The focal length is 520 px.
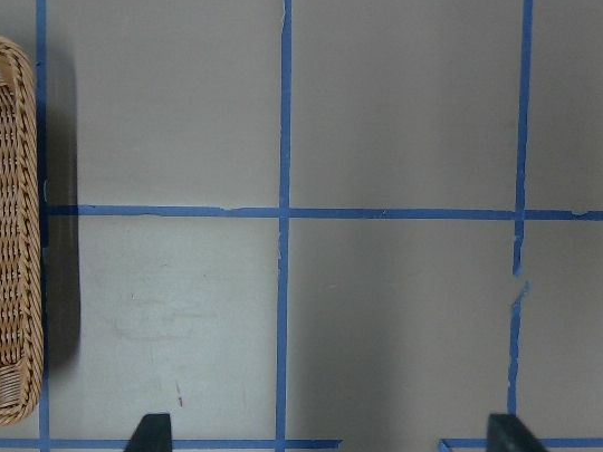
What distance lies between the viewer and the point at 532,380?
0.54 metres

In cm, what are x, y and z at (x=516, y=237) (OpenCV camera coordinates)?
(22.0, 1.2, 53.7)

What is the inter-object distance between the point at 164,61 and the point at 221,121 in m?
0.08

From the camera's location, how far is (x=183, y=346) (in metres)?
0.52

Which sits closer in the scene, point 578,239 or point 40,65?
point 40,65

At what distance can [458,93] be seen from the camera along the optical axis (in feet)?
1.74

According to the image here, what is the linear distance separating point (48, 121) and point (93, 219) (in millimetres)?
106

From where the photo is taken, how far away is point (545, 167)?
0.54 m

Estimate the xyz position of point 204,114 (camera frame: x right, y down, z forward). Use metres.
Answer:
(-0.096, -0.111, 0.517)

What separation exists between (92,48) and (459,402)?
51.6cm

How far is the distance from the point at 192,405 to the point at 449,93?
0.41 meters

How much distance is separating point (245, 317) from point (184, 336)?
0.211 feet

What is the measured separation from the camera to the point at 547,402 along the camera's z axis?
0.54 metres

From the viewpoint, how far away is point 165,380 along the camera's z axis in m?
0.52

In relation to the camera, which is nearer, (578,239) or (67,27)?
(67,27)

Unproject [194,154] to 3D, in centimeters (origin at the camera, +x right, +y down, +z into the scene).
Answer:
(-10.7, -7.2, 51.8)

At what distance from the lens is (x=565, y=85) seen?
536 mm

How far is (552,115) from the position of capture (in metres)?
0.54

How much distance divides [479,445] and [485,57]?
0.40 meters

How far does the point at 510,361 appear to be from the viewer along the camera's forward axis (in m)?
0.54
